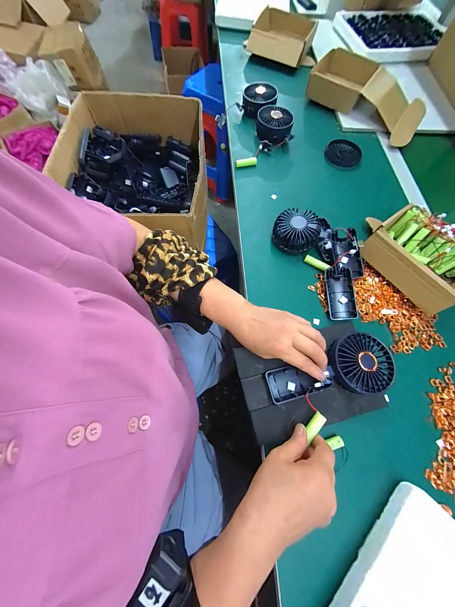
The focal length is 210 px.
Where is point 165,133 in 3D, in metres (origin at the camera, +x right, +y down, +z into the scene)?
(-0.161, -0.441, 0.555)

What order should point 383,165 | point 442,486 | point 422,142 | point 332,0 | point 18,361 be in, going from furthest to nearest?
point 332,0, point 422,142, point 383,165, point 442,486, point 18,361

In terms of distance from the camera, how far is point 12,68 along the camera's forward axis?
115.1 centimetres

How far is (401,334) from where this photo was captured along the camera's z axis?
37.1 cm

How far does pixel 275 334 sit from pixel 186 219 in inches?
9.60

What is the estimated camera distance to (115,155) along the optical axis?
1.437 ft

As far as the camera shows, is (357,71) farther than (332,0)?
No

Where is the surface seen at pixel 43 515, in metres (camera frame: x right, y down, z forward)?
(-0.112, 0.129, 0.130)

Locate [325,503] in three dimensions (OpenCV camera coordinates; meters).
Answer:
(0.094, 0.192, 0.205)

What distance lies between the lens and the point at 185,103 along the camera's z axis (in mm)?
480

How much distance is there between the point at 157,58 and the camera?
5.741 ft

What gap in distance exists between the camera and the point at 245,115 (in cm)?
56.6

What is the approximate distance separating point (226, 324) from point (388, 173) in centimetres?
57.9

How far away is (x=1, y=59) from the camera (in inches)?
44.14

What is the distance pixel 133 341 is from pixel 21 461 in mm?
103

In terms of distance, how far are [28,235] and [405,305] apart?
1.711 ft

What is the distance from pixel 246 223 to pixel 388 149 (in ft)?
1.462

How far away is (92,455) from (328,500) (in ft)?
0.714

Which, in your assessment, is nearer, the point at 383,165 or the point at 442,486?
the point at 442,486

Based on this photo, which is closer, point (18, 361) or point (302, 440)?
point (18, 361)

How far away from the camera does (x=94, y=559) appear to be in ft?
0.466

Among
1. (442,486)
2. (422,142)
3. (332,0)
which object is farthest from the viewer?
(332,0)

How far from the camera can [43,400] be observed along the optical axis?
14.3 cm
